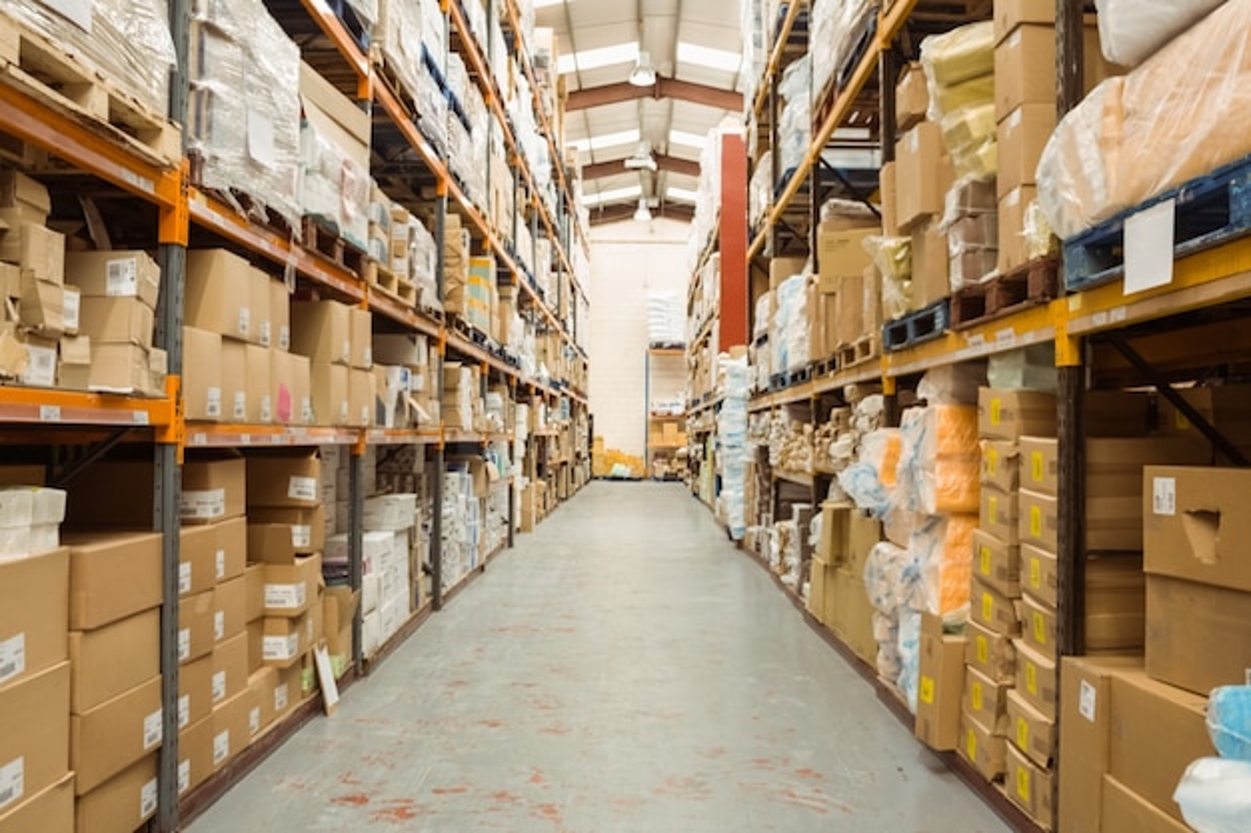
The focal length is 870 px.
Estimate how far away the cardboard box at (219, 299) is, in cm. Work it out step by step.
Endpoints: (222, 248), (222, 336)
Actual span ≈ 29.1 cm
Span in pixels = 336 - 248 = 88 px
Distance = focal length · actual span / span in pixels = 870 · 29.1 / 88 = 287.7 cm
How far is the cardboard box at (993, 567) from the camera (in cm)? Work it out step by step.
Endpoints: (975, 530), (1016, 596)
Actual span ≈ 26.1 cm
Span in pixels = √((1016 - 975)² + (596 - 530)²) = 78 px
Distance = focal length · actual span / span in pixels = 870 · 26.1 / 78 = 291.1 cm
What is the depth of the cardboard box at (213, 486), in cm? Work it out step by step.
Endpoints: (181, 490), (246, 490)
Actual span ≈ 21.7 cm
Span in pixels = 246 - 181 = 65 px
Distance = focal length · actual span / span in pixels = 870 · 21.7 / 65 = 290.4 cm
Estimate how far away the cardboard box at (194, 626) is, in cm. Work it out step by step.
Endpoints: (197, 593), (197, 658)
Actual span ≈ 20.7 cm
Span in pixels = 658 - 593 = 65 px
Distance = focal length · actual span / span in pixels = 870 · 20.7 / 65 = 277.1 cm
